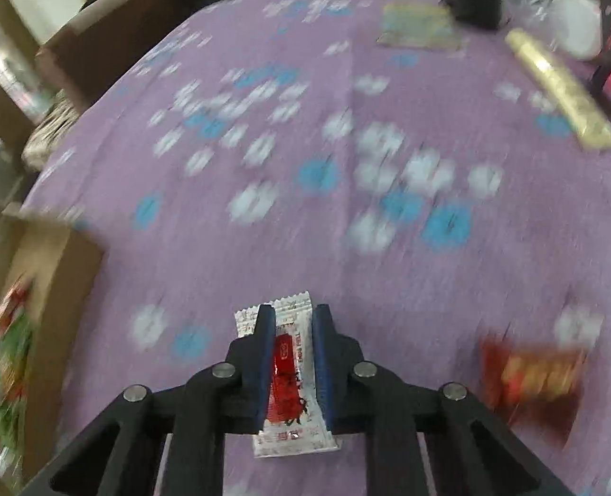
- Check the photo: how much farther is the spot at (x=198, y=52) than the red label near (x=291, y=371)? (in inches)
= 7.6
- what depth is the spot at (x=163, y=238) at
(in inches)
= 6.8
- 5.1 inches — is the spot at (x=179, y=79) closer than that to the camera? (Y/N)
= N
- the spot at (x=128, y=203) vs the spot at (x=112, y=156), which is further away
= spot at (x=112, y=156)
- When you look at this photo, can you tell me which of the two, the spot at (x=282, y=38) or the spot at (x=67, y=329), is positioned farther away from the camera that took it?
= spot at (x=282, y=38)
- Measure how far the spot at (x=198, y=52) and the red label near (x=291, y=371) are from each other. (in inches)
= 15.1
